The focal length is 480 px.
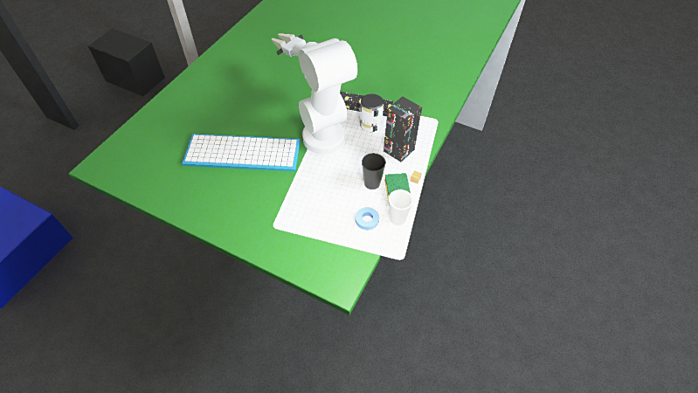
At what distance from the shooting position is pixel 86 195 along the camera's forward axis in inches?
100.38

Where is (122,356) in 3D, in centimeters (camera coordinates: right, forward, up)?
(-97.1, 203.5, -68.8)

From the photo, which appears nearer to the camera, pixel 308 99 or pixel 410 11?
pixel 308 99

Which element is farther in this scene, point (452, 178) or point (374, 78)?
point (452, 178)

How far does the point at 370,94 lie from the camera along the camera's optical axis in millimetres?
1555

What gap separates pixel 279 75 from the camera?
178.0 cm

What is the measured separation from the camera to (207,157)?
151.6 cm

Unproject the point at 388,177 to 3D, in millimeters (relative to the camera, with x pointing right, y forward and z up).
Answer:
(120, 1452, 57)

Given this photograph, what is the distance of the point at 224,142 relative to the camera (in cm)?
155.1

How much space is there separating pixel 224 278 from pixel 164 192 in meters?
0.907

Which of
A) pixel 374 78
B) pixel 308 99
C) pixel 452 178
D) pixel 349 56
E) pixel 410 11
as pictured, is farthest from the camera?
pixel 452 178

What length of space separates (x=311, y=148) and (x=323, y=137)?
0.053 meters

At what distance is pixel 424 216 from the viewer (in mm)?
2486

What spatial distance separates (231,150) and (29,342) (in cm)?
139.4

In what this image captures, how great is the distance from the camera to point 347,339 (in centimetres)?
208.9

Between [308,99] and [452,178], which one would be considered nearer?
[308,99]

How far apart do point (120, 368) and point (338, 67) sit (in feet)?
5.283

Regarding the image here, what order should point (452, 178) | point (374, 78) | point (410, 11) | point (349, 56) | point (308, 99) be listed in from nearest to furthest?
1. point (349, 56)
2. point (308, 99)
3. point (374, 78)
4. point (410, 11)
5. point (452, 178)

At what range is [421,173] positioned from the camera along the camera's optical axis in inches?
57.77

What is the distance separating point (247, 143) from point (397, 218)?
55.8cm

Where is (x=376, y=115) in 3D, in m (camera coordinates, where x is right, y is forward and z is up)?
(0.091, 1.546, 0.261)

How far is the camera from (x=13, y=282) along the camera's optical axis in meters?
2.163

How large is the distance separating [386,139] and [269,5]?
0.961 m
